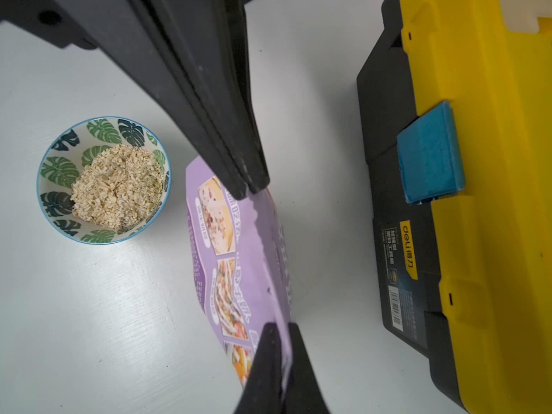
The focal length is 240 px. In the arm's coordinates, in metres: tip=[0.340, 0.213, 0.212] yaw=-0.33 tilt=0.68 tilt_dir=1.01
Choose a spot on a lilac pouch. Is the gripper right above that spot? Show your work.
Lilac pouch: pixel (227, 233)
Where the gripper would land: (250, 278)
Gap right in the picture ≈ -0.024 m
Gap up in the picture ≈ 0.039 m
Picture right, in the arm's axes = (cos(yaw), sin(yaw)) = (cos(-0.33), sin(-0.33)) = (0.946, -0.324)
Picture up, in the arm's axes = (-sin(yaw), cos(yaw)) = (0.324, 0.946)
Move = gap right × picture right + gap up × picture up = -0.024 × (0.946, -0.324) + 0.039 × (0.324, 0.946) = (-0.010, 0.045) m
Goal = tip + move = (0.340, 0.213) + (-0.010, 0.045) = (0.330, 0.258) m
Length of the move = √((-0.010)² + 0.045²) = 0.046 m
Lined up (within 0.02 m)? 0.046 ≥ 0.02, so no
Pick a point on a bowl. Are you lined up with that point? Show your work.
Bowl: pixel (94, 135)
Where the gripper would land: (250, 278)
Gap right in the picture ≈ -0.173 m
Gap up in the picture ≈ 0.142 m
Picture right, in the arm's axes = (cos(yaw), sin(yaw)) = (cos(-0.33), sin(-0.33)) = (0.946, -0.324)
Picture up, in the arm's axes = (-sin(yaw), cos(yaw)) = (0.324, 0.946)
Move = gap right × picture right + gap up × picture up = -0.173 × (0.946, -0.324) + 0.142 × (0.324, 0.946) = (-0.118, 0.190) m
Goal = tip + move = (0.340, 0.213) + (-0.118, 0.190) = (0.222, 0.403) m
Length of the move = √((-0.118)² + 0.190²) = 0.224 m
Lined up (within 0.02 m)? 0.224 ≥ 0.02, so no
